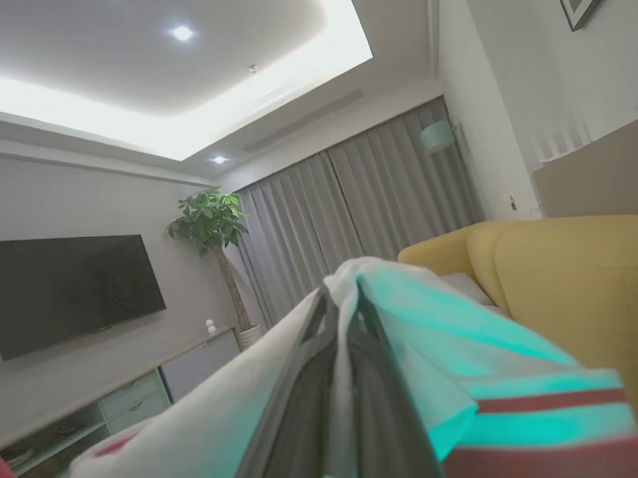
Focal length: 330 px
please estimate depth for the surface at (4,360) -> Maybe 1.91 m.
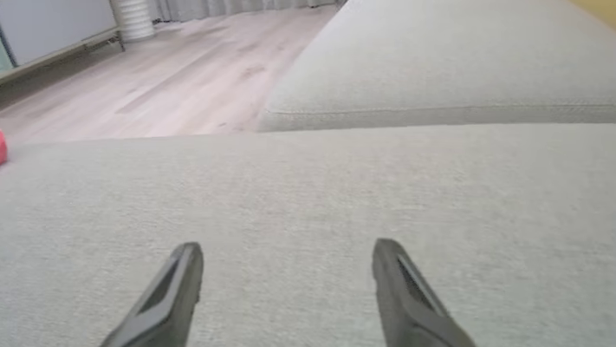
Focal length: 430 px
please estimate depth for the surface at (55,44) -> Maybe 2.42 m.
